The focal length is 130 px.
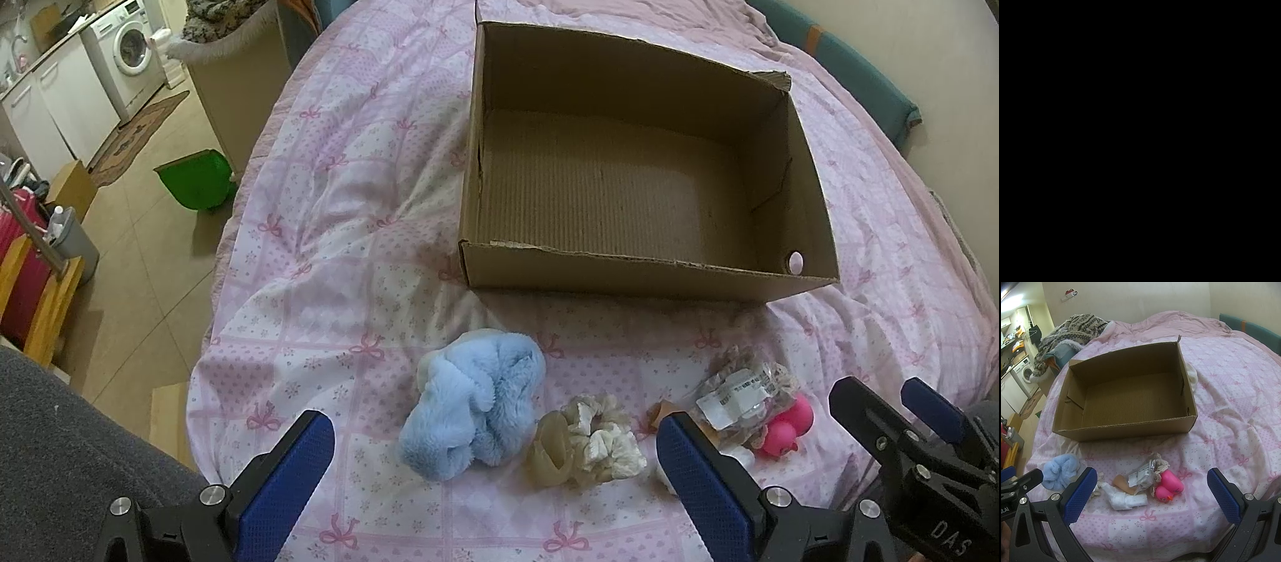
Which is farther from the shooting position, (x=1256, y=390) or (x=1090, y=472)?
(x=1256, y=390)

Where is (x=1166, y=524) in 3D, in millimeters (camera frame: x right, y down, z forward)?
(33, 144, 145)

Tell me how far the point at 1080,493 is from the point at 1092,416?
0.945 feet

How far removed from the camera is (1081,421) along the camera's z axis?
345 mm

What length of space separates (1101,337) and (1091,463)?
92.9 centimetres

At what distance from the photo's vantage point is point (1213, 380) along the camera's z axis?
1.195ft

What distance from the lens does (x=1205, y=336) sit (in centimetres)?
79.5

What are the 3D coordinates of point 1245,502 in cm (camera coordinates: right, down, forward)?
(6.0, 4.6, 4.8)

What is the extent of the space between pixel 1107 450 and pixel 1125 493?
0.367 ft

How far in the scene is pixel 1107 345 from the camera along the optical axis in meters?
0.831

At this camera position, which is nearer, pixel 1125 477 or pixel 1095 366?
pixel 1125 477

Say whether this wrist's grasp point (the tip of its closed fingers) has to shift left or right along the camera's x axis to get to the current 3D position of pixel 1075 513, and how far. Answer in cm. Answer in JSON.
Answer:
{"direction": "left", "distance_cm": 5.7}

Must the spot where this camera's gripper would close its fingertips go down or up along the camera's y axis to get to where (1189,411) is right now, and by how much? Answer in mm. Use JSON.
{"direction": "up", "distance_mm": 65}

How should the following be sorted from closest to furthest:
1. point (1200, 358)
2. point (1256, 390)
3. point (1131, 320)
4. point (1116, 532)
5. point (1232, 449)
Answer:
point (1116, 532) → point (1232, 449) → point (1256, 390) → point (1200, 358) → point (1131, 320)

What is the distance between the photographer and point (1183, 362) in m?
0.223

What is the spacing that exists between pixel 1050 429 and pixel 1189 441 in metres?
0.434

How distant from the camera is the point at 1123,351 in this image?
0.273 m

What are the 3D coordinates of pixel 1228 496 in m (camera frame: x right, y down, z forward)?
(0.054, 0.046, 0.060)

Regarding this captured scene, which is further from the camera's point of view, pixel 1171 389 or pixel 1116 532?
pixel 1171 389

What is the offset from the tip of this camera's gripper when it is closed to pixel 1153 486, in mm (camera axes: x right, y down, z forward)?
(5, 54, 60)

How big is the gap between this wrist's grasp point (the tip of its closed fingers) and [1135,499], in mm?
95

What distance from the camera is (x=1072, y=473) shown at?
22.4 centimetres

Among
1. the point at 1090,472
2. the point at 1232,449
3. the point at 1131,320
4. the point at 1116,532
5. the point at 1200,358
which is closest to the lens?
the point at 1090,472

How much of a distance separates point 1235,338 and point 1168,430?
0.978m

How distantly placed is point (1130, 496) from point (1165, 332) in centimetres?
117.0

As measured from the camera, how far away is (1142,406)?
32.0cm

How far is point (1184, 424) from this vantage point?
0.221 meters
